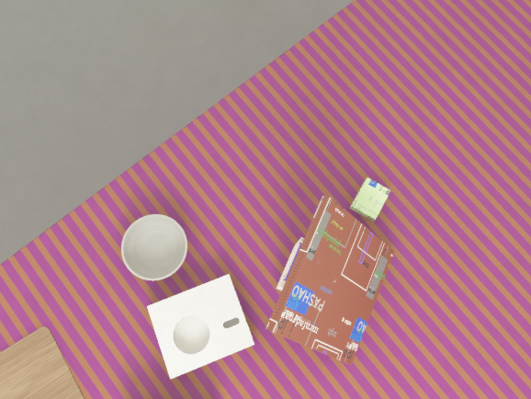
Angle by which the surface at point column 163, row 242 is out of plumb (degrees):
90
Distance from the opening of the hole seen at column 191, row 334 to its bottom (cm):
1.8
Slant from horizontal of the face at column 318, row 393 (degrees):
0
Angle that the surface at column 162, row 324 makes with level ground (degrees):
0
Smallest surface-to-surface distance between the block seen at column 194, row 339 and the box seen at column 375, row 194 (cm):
21.0
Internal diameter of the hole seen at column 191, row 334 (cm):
5.1
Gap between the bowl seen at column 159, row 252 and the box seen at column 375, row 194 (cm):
25.1
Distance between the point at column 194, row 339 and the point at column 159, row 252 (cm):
13.6
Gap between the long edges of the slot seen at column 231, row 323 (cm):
1.0
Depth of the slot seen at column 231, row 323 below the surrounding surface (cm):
1.5
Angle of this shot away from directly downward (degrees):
11
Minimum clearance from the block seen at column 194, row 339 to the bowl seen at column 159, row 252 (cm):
2.7
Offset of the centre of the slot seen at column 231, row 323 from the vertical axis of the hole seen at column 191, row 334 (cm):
5.7
